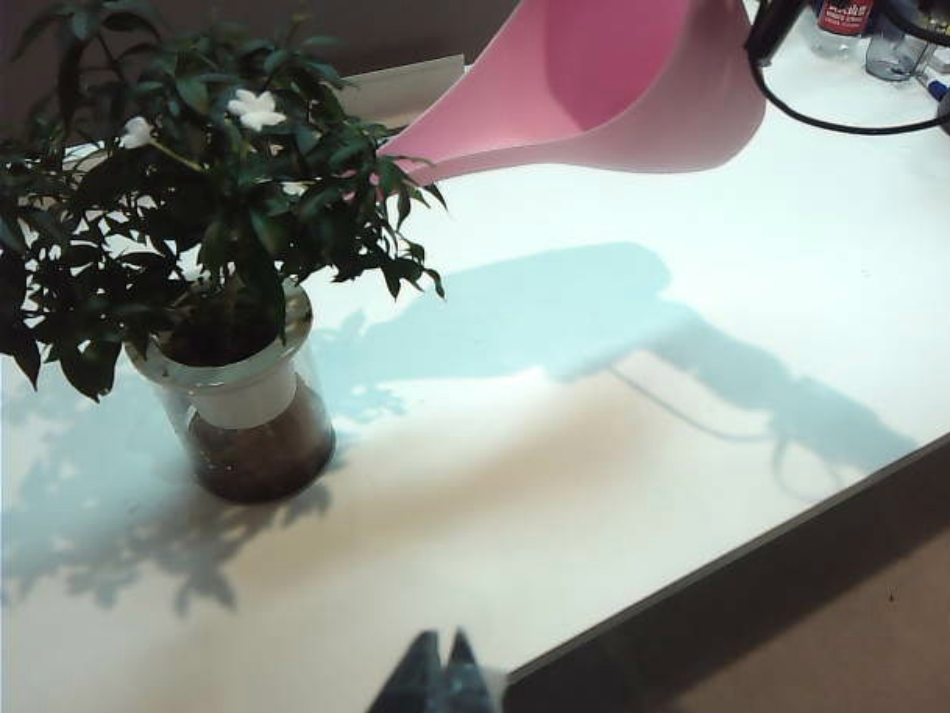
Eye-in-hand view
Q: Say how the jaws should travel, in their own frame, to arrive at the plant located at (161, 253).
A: left by 0.161 m, down by 0.034 m, forward by 0.259 m
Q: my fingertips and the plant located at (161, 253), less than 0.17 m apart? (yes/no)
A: no
